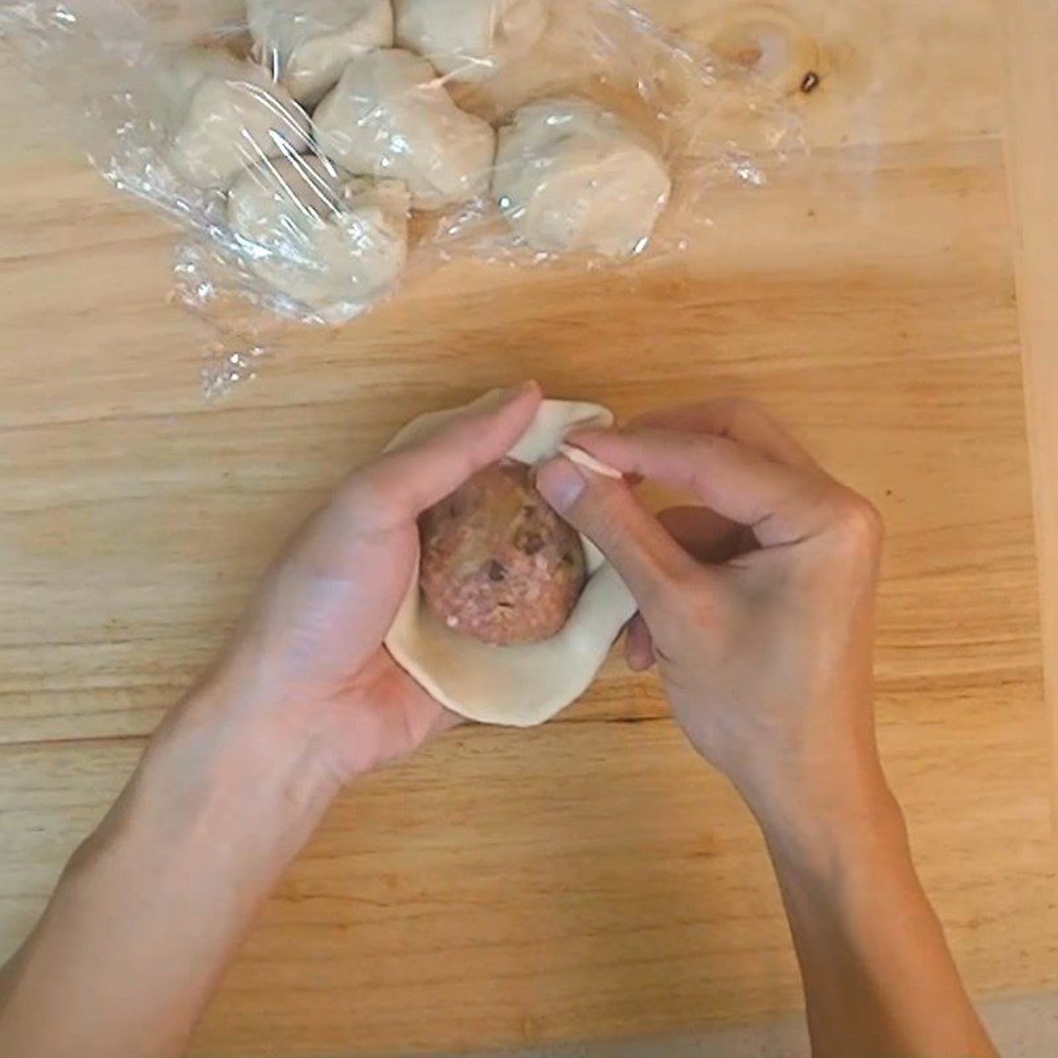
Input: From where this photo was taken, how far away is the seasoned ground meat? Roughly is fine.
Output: Roughly 72 centimetres
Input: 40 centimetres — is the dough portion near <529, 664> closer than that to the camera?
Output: No
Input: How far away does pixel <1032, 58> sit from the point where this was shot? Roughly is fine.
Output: Roughly 79 centimetres
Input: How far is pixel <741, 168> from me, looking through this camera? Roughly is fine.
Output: Roughly 78 centimetres
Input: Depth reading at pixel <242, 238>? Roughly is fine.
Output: Roughly 77 centimetres
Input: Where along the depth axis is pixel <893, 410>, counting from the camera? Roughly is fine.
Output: Roughly 78 centimetres
